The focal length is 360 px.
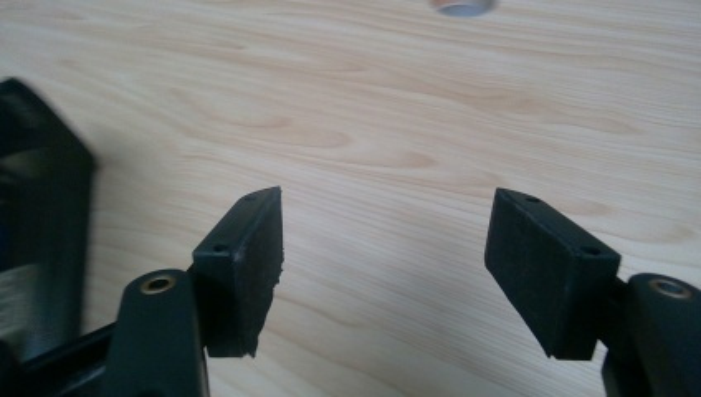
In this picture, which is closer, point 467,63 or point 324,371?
point 324,371

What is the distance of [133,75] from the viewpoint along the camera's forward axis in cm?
26.9

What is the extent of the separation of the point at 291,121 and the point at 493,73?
13.3 cm

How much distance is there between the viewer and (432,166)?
194mm

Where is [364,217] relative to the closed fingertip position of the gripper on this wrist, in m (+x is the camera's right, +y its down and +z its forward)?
(-0.002, 0.003, 0.068)

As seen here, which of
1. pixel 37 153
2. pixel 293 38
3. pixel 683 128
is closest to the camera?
pixel 37 153

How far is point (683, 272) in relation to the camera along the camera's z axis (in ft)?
0.493

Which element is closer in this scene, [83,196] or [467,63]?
[83,196]

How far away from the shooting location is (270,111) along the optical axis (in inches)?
9.07

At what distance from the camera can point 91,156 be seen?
0.216 meters

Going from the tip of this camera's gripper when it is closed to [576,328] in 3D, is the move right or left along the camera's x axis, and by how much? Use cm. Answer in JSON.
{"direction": "right", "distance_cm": 3.7}

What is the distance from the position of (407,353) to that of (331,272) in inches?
1.88

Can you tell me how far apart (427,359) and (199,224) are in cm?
12.9

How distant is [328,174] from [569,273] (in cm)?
14.1

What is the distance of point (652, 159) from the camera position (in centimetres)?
18.3

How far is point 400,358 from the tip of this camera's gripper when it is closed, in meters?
0.066

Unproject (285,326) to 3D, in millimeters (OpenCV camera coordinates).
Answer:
(-28, 55, 154)

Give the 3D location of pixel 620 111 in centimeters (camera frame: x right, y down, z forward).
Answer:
(15.4, -4.9, 20.3)

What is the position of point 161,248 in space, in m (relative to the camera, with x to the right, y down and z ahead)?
(-0.096, 0.026, 0.181)

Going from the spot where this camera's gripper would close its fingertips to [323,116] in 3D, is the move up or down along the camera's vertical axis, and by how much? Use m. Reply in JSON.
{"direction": "up", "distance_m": 0.057}

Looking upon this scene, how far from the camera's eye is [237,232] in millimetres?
77

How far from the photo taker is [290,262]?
6.71 inches

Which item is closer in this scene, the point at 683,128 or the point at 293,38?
the point at 683,128

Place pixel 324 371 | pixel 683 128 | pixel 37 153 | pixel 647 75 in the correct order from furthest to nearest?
pixel 647 75, pixel 683 128, pixel 37 153, pixel 324 371

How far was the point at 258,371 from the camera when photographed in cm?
14.5

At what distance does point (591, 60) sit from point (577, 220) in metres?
0.126

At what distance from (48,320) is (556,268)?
0.184m
